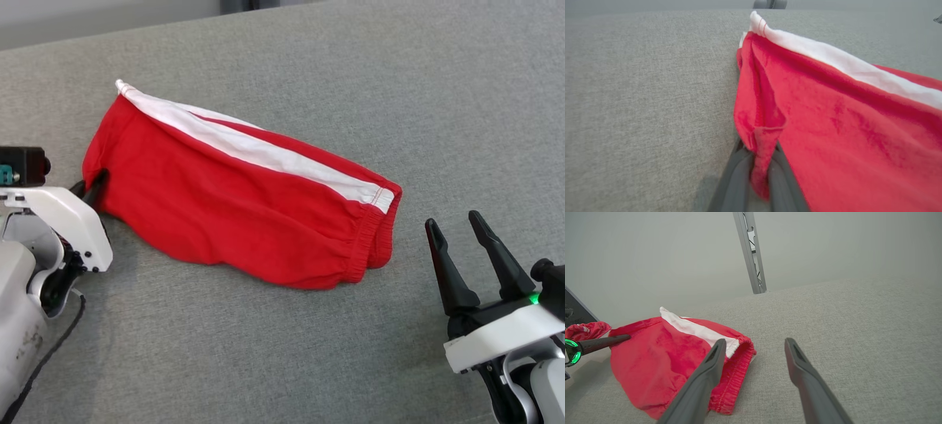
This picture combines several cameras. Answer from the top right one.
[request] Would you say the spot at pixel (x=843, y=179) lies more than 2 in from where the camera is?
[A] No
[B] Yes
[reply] B
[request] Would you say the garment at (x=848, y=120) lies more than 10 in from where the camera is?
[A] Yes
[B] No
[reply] B
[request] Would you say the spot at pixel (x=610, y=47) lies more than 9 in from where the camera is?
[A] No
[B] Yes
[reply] A
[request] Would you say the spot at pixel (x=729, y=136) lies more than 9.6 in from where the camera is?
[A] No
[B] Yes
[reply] A
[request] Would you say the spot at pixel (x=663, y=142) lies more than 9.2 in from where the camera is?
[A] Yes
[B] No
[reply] B
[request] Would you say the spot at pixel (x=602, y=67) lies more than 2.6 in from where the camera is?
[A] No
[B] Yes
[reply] B
